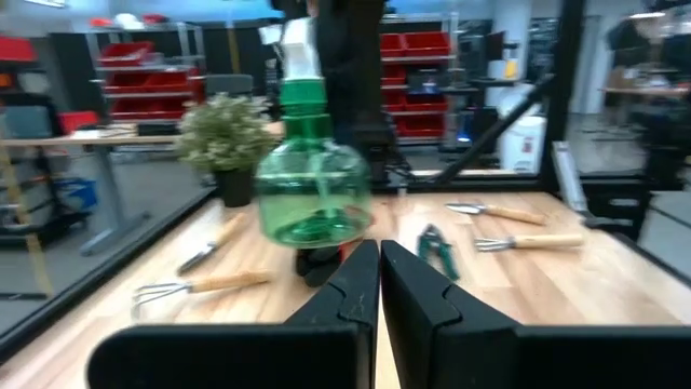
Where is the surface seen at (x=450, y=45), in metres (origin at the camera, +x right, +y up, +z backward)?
(1.256, 1.861, -4.267)

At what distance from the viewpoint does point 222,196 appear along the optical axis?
2.315 feet

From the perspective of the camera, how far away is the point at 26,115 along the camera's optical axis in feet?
6.83

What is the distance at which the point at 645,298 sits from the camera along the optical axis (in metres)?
0.39

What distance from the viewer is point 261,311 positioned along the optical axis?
392mm

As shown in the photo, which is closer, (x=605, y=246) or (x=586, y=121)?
(x=605, y=246)

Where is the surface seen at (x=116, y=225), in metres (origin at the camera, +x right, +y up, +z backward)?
(-1.785, -0.212, -2.663)

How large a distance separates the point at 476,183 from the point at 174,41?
5.08 meters

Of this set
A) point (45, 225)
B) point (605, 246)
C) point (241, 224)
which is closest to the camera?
point (605, 246)

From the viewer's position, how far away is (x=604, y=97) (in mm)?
4725

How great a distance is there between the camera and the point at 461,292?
70mm

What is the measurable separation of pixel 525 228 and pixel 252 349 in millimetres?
620

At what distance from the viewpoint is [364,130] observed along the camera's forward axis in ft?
2.30

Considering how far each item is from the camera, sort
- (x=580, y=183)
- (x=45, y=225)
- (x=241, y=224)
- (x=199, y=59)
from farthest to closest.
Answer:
(x=199, y=59) > (x=45, y=225) > (x=580, y=183) > (x=241, y=224)

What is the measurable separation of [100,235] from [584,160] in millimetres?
4501

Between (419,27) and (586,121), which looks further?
(586,121)

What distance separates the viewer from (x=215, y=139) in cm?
63.0

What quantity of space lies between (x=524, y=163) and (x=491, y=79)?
3.182 ft

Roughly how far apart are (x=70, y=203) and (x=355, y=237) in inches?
132.99

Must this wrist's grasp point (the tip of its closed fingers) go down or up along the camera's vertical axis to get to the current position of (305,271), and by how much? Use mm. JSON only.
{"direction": "down", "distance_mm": 74}

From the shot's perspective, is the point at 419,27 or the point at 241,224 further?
the point at 419,27

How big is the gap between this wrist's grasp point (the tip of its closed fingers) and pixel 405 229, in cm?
48.5

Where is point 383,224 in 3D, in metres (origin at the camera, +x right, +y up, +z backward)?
(0.061, -0.046, -0.608)

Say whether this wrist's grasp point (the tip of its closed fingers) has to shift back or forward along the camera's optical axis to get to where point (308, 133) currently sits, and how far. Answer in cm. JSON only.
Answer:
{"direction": "forward", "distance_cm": 13.4}

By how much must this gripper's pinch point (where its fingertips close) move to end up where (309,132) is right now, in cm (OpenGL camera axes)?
(-3.7, 6.5, -13.4)

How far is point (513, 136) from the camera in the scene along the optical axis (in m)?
3.71

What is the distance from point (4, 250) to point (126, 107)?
280.2 cm
